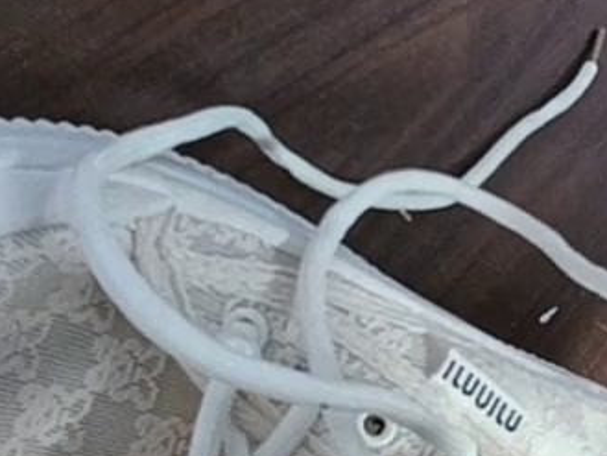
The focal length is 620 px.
Need the closer of the spot at pixel (523, 325) and the spot at pixel (137, 191) to the camera.
Answer:
The spot at pixel (137, 191) is in front.
Find the real distance, not the image one, between the spot at pixel (523, 325) and the spot at pixel (371, 119).
Answer:
It comes to 3.4 inches.
What's farther from the viewpoint: the spot at pixel (371, 119) or the spot at pixel (141, 189)?
Answer:
It would be the spot at pixel (371, 119).
